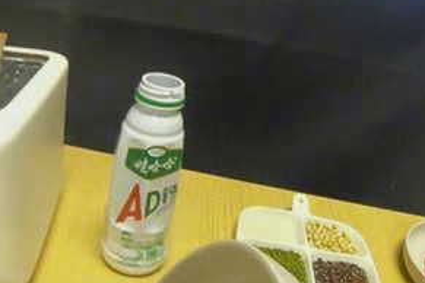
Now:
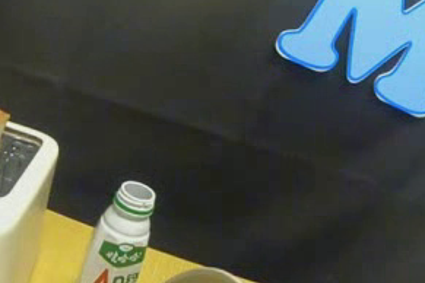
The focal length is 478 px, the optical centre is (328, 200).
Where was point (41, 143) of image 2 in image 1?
[46, 60]
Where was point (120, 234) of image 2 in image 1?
[147, 135]
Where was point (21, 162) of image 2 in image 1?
[23, 81]
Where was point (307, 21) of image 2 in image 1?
out of view
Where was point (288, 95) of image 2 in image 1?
out of view
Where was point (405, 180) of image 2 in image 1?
out of view
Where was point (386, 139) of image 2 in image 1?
out of view
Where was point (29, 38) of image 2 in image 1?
out of view
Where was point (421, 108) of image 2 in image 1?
out of view
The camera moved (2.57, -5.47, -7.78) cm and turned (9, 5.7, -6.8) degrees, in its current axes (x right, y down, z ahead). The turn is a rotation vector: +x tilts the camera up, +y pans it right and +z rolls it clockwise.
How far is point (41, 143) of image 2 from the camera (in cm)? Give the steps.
In image 1: (46, 60)
Lens distortion: too large to triangulate
Depth ≈ 45.9 cm
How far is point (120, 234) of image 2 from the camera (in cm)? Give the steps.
In image 1: (147, 135)
Lens distortion: too large to triangulate
Depth ≈ 40.7 cm
